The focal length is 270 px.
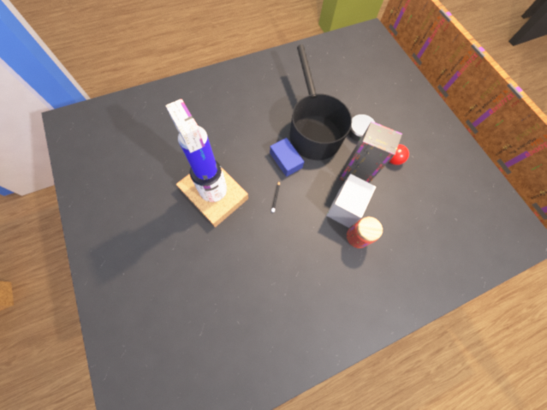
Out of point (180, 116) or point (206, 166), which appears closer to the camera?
point (180, 116)

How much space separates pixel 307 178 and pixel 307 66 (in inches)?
13.13

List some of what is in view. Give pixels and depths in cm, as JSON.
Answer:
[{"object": "jar", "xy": [364, 232], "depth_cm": 63.5}, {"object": "box", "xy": [351, 201], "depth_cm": 66.0}, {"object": "can", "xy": [200, 157], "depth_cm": 51.8}]

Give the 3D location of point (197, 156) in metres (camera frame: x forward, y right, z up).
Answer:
(0.509, -0.146, 0.093)

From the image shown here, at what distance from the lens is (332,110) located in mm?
816

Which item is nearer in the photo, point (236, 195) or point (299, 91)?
point (236, 195)

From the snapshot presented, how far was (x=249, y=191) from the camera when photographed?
761mm

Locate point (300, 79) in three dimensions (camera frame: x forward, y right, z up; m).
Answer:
(0.915, 0.091, 0.433)

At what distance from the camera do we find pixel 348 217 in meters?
0.684

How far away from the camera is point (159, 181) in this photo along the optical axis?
759 mm

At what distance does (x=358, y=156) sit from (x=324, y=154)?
0.447 feet

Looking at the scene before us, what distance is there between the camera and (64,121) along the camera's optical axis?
812 millimetres

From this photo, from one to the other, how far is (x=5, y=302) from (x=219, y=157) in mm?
1556

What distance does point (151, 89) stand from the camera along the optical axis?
870 mm

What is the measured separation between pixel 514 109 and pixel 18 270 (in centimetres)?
237.1

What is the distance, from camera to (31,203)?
166.0 centimetres

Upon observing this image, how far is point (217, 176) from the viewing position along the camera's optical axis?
61.2cm

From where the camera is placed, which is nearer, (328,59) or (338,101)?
(338,101)
